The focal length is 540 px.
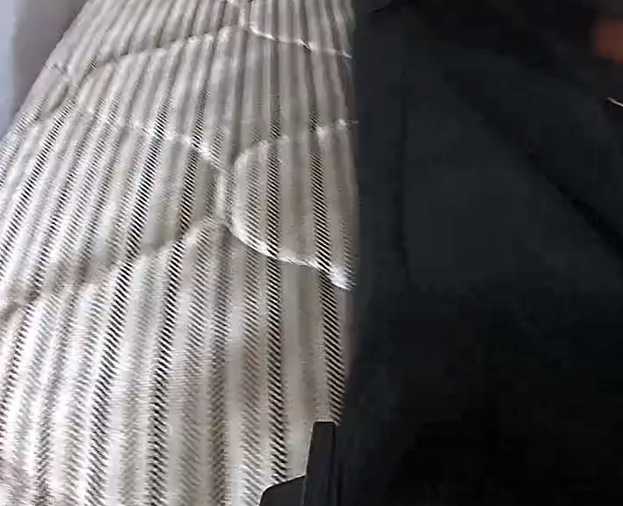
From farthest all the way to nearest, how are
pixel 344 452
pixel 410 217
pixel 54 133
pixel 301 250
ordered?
1. pixel 54 133
2. pixel 301 250
3. pixel 410 217
4. pixel 344 452

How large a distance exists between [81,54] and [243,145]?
0.396ft

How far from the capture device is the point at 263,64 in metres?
0.24

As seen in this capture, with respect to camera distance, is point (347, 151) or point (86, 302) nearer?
point (86, 302)

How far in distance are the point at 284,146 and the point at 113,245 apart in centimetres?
7.5

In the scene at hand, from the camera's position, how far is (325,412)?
0.432 ft

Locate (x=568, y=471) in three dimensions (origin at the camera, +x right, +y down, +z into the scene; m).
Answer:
(0.063, 0.053, 0.113)

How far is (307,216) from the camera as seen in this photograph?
178mm

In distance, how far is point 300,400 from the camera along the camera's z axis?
0.439 feet

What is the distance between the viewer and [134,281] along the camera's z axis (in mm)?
156

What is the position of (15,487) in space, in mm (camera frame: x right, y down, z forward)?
(-76, 57, 110)

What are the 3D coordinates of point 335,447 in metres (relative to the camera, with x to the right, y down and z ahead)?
(0.005, 0.040, 0.104)

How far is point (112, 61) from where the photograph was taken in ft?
0.79

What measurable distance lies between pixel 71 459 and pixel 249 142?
13.0 centimetres

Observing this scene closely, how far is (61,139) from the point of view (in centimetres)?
20.0

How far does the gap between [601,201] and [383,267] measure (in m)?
0.07

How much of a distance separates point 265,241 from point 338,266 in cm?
2.5

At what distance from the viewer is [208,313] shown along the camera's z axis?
0.15 metres

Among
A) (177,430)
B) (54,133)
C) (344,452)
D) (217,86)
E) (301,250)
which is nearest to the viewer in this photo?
(344,452)

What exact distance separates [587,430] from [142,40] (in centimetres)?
26.0

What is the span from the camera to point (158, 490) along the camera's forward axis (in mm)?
115

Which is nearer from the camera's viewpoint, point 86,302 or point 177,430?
point 177,430

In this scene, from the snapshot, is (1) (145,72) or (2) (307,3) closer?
(1) (145,72)
